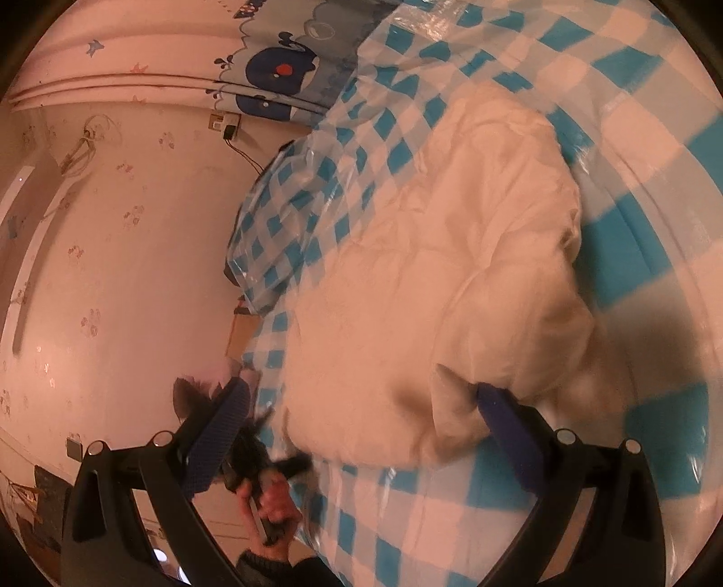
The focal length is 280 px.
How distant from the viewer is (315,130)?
0.628m

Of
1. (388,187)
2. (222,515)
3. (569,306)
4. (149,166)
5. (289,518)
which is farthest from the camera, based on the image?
(149,166)

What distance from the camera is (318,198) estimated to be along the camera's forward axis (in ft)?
2.179

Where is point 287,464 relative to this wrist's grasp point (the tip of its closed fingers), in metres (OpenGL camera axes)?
(-0.131, -0.245, -0.283)

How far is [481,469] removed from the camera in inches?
6.05

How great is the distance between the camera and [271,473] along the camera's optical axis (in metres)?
0.358

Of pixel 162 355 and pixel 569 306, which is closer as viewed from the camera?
pixel 569 306

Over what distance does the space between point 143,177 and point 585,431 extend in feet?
5.308

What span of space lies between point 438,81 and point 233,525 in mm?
1423

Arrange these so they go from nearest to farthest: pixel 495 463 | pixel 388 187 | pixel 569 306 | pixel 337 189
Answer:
pixel 569 306 < pixel 495 463 < pixel 388 187 < pixel 337 189

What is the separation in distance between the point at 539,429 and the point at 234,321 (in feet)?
3.383

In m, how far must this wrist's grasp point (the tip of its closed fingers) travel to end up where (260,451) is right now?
0.370

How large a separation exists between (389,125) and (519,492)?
570 mm

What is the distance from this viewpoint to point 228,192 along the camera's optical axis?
3.736 ft

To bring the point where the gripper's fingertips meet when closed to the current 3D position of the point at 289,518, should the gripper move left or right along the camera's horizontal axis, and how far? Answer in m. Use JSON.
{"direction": "left", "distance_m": 0.108}

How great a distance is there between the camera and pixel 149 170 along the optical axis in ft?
3.181

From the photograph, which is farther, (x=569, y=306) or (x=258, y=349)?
(x=258, y=349)

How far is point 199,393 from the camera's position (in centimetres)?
64.6

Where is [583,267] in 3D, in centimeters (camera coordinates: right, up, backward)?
(13.1, 2.1, -12.7)

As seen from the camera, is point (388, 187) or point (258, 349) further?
point (258, 349)

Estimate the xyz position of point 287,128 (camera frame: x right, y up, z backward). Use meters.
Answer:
(-0.320, 0.731, -0.984)

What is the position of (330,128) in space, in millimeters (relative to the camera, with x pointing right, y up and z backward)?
(-80, 432, -594)

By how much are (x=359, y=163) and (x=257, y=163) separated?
2.646 feet

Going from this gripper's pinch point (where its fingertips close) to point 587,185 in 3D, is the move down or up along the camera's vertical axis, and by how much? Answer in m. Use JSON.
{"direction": "up", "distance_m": 0.112}

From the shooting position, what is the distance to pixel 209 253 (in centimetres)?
102.9

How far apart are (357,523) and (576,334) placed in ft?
1.016

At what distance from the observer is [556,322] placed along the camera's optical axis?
92mm
